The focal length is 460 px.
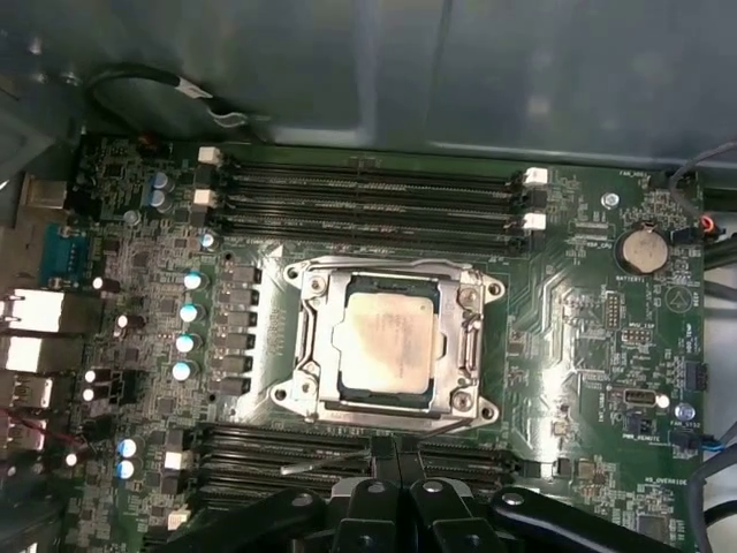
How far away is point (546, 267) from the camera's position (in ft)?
0.694

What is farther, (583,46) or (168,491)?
(168,491)

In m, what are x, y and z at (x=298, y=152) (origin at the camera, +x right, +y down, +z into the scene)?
(-0.032, -0.063, 0.222)

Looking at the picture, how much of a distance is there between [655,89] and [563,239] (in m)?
0.075

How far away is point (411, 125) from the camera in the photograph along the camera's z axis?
0.196 m

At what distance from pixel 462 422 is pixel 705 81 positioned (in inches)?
6.08

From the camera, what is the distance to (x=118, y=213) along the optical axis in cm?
22.2

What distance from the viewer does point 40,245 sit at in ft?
0.673

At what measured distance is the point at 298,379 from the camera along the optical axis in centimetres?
20.5

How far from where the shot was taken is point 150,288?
0.217 m

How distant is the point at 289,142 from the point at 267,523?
174 mm

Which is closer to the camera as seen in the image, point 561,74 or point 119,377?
point 561,74

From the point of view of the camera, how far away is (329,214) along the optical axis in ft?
0.707

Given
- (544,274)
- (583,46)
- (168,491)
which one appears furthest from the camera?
(544,274)

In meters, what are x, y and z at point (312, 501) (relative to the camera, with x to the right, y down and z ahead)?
(-0.012, 0.051, 0.106)

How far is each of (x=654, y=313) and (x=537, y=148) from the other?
0.093 m

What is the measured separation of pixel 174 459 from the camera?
19.0 cm

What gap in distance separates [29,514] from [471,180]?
0.246m

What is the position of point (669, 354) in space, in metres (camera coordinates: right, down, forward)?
(0.138, 0.033, 0.205)

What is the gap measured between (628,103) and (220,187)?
170 mm

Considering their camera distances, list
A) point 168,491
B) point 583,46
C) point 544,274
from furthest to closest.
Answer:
point 544,274 → point 168,491 → point 583,46

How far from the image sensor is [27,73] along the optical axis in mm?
158

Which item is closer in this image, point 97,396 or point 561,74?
point 561,74
